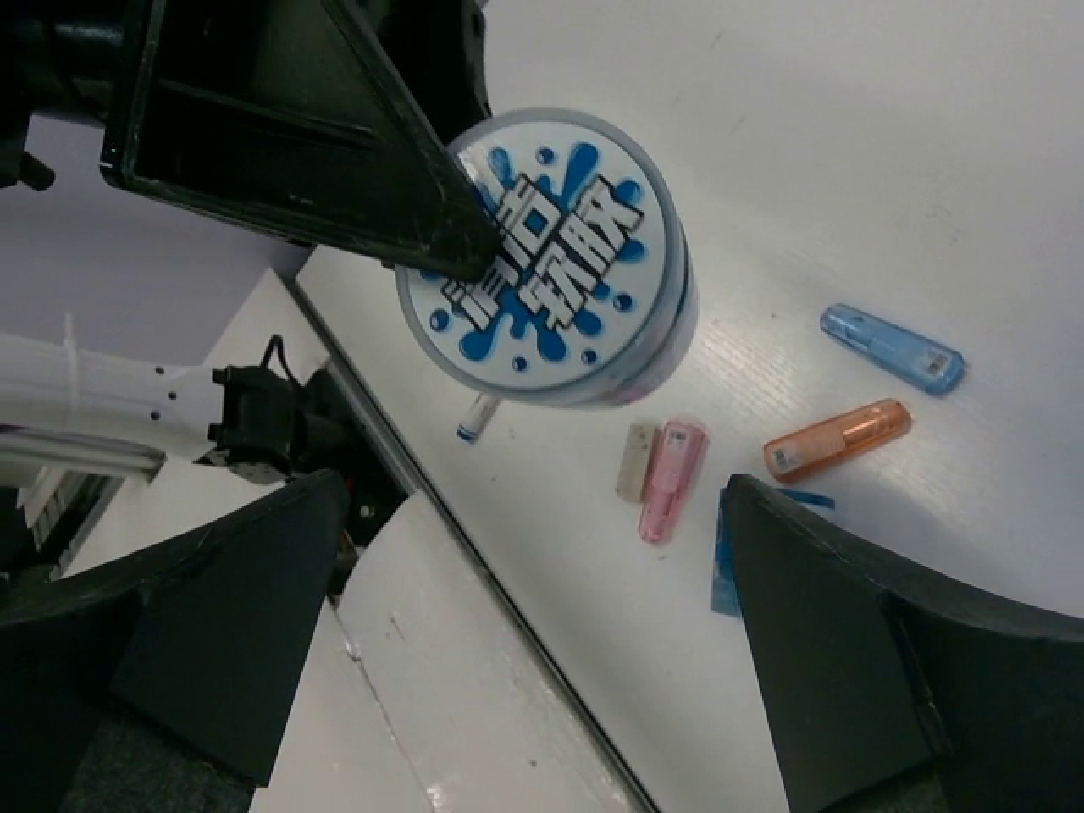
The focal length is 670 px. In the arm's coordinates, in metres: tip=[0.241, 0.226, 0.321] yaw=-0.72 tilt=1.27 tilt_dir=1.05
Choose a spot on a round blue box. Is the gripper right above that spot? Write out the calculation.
Round blue box: pixel (573, 317)
Where the gripper would land: (827, 578)
Offset right in the picture ≈ 0.019 m, after correcting for the viewing angle (in raw pixels, the point is left of the landing spot)
Offset up in the picture ≈ 0.031 m
Picture right, in the arm's axes = (cos(yaw), sin(yaw)) = (cos(-0.72), sin(-0.72)) = (0.752, -0.659)
Picture up, in the arm's axes = (-sin(yaw), cos(yaw)) = (0.659, 0.752)
Move = offset right × picture right + offset up × picture up = 0.019 × (0.752, -0.659) + 0.031 × (0.659, 0.752) = (0.035, 0.011) m
Target = tip + move = (0.241, 0.226) + (0.035, 0.011) = (0.276, 0.237) m
Length of the move = √(0.035² + 0.011²) = 0.037 m
Lined up (within 0.02 m)? 0.037 ≥ 0.02, so no
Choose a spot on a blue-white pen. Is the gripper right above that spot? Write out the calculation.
Blue-white pen: pixel (912, 356)
Where the gripper would land: (827, 578)
Offset right in the picture ≈ 0.065 m
Offset up in the picture ≈ 0.120 m
Picture right, in the arm's axes = (cos(yaw), sin(yaw)) = (cos(-0.72), sin(-0.72)) = (0.752, -0.659)
Picture up, in the arm's axes = (-sin(yaw), cos(yaw)) = (0.659, 0.752)
Move = offset right × picture right + offset up × picture up = 0.065 × (0.752, -0.659) + 0.120 × (0.659, 0.752) = (0.128, 0.047) m
Target = tip + move = (0.241, 0.226) + (0.128, 0.047) = (0.369, 0.273) m
Length of the move = √(0.128² + 0.047²) = 0.136 m
Lined up (within 0.02 m)? 0.136 ≥ 0.02, so no
